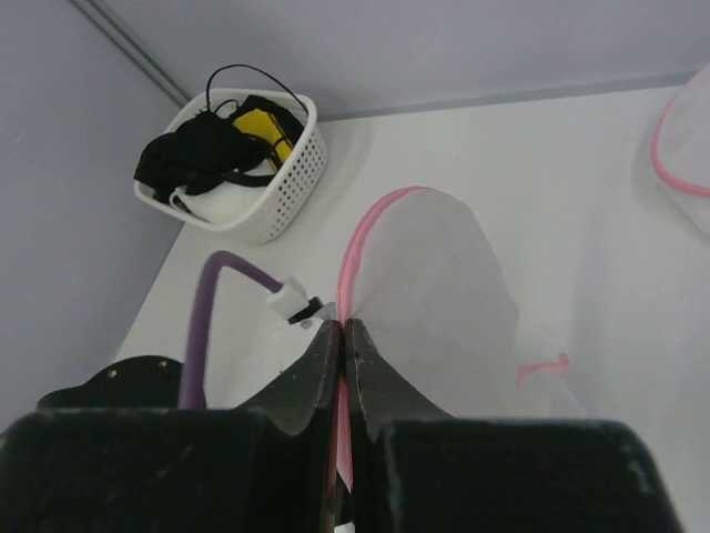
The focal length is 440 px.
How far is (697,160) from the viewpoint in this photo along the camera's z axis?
0.343m

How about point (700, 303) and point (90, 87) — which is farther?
point (90, 87)

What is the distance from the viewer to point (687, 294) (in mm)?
368

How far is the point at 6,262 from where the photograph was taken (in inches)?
24.86

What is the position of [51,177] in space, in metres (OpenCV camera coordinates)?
(-0.471, -0.144, 0.668)

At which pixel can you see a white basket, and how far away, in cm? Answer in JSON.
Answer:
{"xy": [294, 167], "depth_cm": 59.2}

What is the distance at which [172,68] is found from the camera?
77.3 cm

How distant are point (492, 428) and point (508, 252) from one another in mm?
457

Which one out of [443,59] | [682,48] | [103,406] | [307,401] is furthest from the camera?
[443,59]

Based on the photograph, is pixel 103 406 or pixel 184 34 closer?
pixel 103 406

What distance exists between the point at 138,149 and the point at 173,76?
0.150m

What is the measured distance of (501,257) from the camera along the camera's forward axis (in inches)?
18.30

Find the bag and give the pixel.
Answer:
(433, 294)

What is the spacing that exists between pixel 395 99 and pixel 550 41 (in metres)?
0.234

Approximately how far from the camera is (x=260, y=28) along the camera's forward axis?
2.040ft

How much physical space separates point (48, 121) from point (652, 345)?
0.829 metres

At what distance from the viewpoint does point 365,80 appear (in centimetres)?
64.8

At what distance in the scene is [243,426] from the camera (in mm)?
34

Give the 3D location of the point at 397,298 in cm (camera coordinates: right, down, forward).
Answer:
(1.8, 1.2, 18.0)
